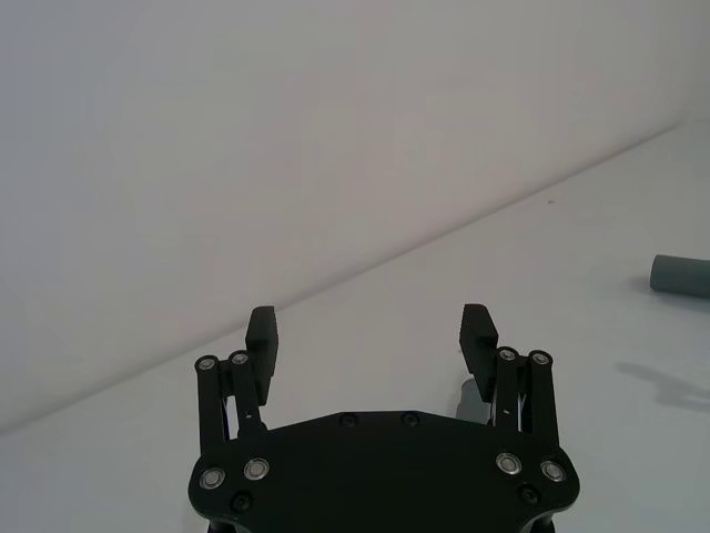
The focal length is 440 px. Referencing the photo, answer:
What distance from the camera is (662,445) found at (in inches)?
10.09

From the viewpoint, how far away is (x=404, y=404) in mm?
321

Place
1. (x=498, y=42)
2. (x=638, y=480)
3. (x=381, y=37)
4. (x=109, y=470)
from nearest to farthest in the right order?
1. (x=638, y=480)
2. (x=109, y=470)
3. (x=381, y=37)
4. (x=498, y=42)

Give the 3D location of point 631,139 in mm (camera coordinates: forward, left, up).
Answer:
(626, -402, 186)

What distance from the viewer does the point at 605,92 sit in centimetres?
56.2

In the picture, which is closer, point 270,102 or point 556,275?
point 270,102

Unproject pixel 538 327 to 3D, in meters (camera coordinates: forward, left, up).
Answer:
(0.364, -0.154, -0.049)

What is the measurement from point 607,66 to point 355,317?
452 mm

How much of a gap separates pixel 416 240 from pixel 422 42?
0.661ft

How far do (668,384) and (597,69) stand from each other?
418 mm

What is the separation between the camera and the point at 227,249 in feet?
1.223

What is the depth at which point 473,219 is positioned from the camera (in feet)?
1.755

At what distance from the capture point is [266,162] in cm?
36.4

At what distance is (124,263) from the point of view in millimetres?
334

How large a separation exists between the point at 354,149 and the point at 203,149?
139 mm

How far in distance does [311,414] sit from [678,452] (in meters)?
0.235

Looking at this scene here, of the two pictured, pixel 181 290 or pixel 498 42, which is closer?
pixel 181 290

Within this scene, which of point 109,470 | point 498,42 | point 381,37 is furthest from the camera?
point 498,42

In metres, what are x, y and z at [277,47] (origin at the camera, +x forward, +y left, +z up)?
(0.336, 0.059, 0.171)

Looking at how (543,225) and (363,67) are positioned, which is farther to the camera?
(543,225)

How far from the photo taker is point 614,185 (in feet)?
1.822

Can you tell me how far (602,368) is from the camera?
0.315 m

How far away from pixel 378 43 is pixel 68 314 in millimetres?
339
